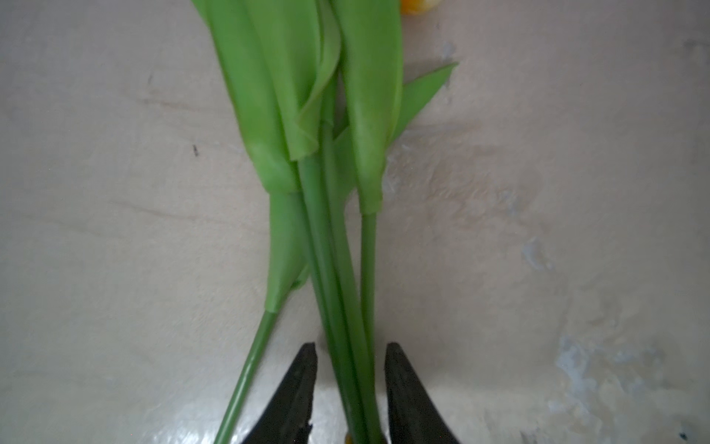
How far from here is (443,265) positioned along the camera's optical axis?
10.5 centimetres

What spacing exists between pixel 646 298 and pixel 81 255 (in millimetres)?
241

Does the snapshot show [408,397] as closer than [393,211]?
Yes

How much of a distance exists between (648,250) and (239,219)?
0.17 m

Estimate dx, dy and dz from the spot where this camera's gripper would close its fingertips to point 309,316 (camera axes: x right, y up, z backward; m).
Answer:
(-0.017, 0.012, -0.011)

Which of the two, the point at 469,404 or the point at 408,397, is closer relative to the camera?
the point at 408,397

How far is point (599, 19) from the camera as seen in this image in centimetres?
10.7

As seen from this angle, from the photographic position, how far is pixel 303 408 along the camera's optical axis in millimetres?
73

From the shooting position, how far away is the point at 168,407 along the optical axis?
4.18 inches

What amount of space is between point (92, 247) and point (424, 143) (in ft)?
0.49

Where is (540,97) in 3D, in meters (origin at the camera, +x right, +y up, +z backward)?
(0.080, 0.048, -0.106)

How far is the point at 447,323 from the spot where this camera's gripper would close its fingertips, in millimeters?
44

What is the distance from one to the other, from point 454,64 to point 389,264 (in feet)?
0.27

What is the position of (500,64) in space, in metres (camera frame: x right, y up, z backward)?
(0.063, 0.061, -0.105)

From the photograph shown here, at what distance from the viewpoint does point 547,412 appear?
0.10 meters

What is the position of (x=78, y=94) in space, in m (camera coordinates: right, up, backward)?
(-0.119, 0.051, -0.109)

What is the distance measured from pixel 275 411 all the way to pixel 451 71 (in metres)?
0.13

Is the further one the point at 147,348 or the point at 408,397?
the point at 147,348

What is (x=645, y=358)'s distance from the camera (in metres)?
0.10

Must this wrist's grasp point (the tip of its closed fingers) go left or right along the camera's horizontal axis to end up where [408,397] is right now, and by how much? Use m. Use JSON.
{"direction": "right", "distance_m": 0.017}

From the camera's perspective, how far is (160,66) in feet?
0.35

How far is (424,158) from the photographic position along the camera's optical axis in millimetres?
105

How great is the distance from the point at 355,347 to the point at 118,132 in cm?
12.9

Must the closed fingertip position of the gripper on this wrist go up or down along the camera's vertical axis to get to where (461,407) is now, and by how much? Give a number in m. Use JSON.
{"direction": "down", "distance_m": 0.023}

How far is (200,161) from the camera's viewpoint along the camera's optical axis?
0.11 metres
